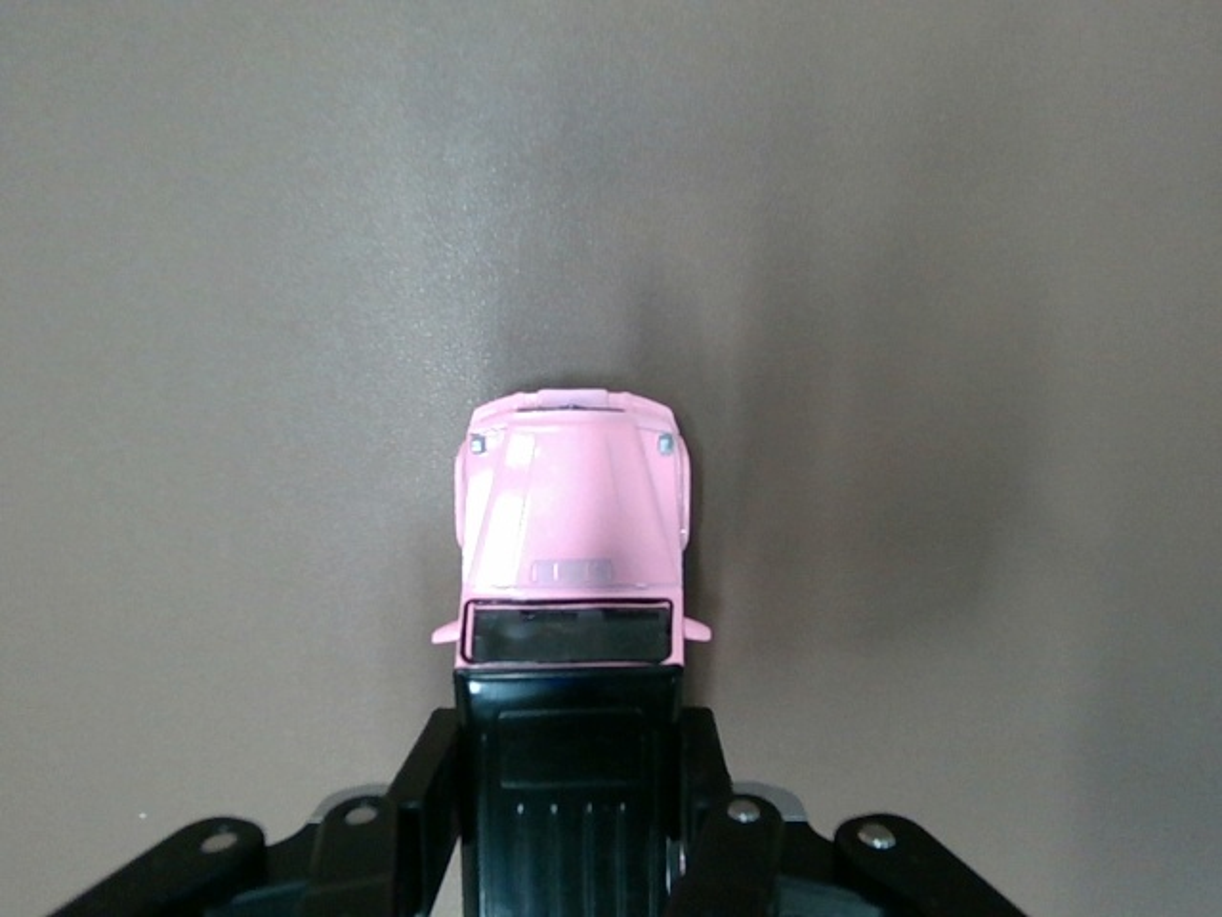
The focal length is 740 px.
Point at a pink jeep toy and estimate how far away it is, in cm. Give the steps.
Pixel: (569, 476)
Endpoints: (567, 390), (572, 663)
Size in pixels = √((572 − 567)² + (663 − 390)²) = 273 px
Real size ≈ 5.7 cm
Depth = focal length × real size / size in pixels = 740 × 5.7 / 273 = 15.5 cm
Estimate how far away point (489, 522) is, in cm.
15.1
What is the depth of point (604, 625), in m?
0.14
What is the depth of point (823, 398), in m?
0.18
